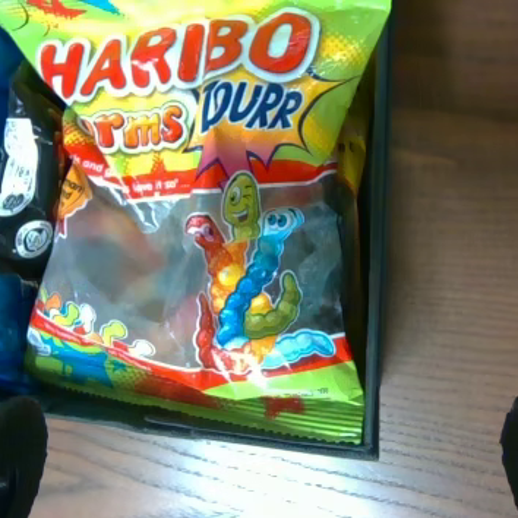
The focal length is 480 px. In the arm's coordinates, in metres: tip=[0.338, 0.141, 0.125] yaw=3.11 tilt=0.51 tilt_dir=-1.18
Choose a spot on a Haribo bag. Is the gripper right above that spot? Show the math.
Haribo bag: pixel (189, 313)
Spot straight below the gripper: (313, 374)
Gap right in the picture ≈ -0.041 m
Gap up in the picture ≈ 0.019 m
Picture right, in the arm's axes = (cos(yaw), sin(yaw)) = (cos(3.11), sin(3.11)) = (-1.000, 0.032)
Picture up, in the arm's axes = (-sin(yaw), cos(yaw)) = (-0.032, -1.000)
Move = gap right × picture right + gap up × picture up = -0.041 × (-1.000, 0.032) + 0.019 × (-0.032, -1.000) = (0.040, -0.020) m
Goal = tip + move = (0.338, 0.141) + (0.040, -0.020) = (0.378, 0.121) m
Length of the move = √(0.040² + (-0.020)²) = 0.045 m
Lined up (within 0.02 m)? 0.045 ≥ 0.02, so no
